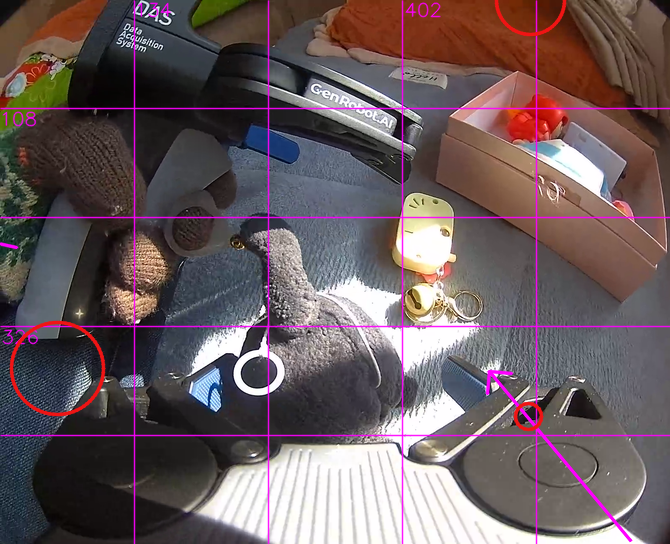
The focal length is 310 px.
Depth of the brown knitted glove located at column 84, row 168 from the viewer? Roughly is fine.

~7 centimetres

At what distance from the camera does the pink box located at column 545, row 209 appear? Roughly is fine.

~19 centimetres

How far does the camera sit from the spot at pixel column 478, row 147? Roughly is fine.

~20 centimetres

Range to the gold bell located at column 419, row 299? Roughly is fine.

~19 centimetres

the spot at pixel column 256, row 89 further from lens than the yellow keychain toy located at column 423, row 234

No

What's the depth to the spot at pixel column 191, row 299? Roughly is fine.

~20 centimetres

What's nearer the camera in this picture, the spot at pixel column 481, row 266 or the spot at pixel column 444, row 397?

The spot at pixel column 444, row 397

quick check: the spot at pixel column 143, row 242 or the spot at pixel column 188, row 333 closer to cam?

The spot at pixel column 143, row 242

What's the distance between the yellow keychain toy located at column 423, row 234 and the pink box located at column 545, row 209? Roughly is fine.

~10 centimetres

